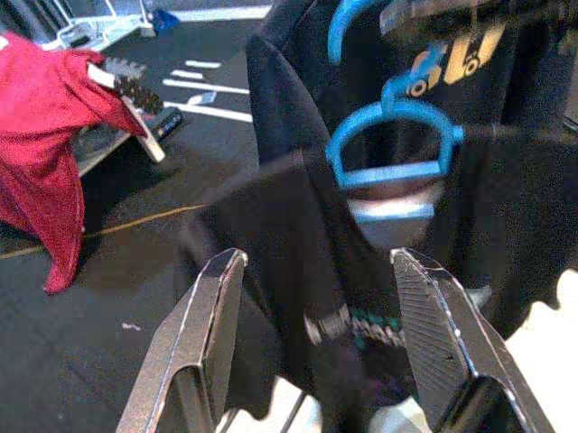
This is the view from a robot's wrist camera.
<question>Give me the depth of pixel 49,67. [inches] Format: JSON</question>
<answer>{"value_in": 48}</answer>
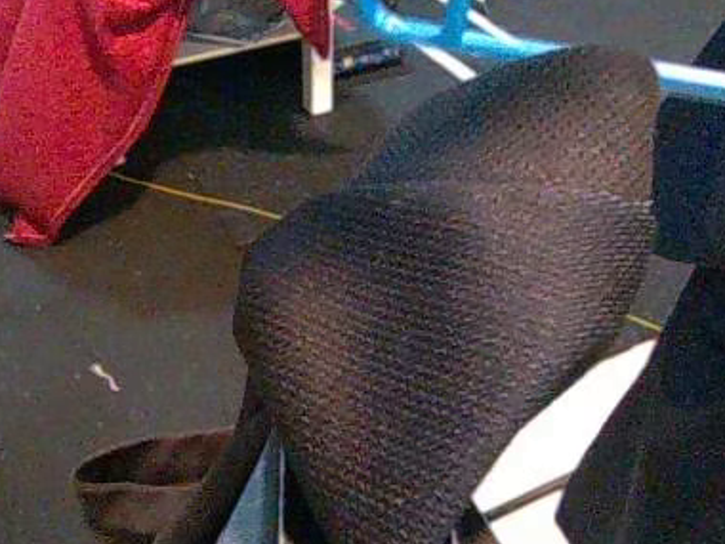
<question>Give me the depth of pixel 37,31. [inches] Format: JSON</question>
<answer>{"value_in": 46}</answer>
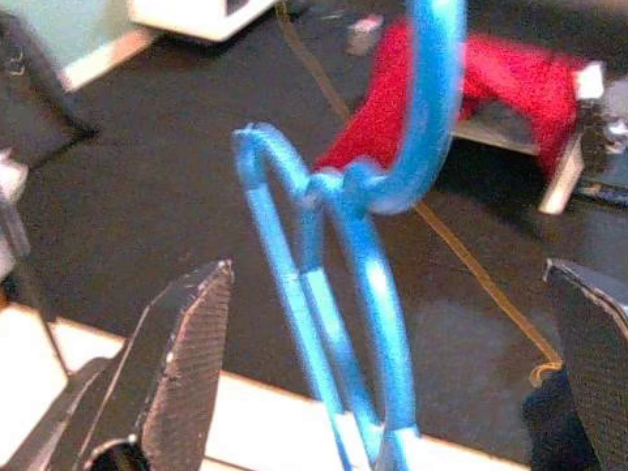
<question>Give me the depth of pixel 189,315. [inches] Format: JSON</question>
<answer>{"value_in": 3}</answer>
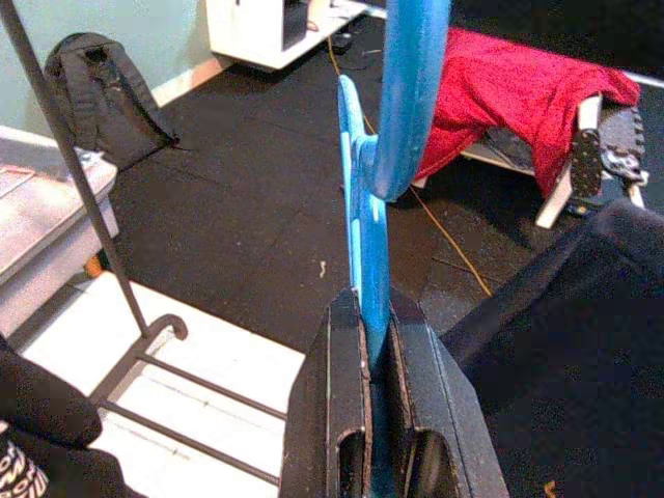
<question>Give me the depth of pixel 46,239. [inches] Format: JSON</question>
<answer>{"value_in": 32}</answer>
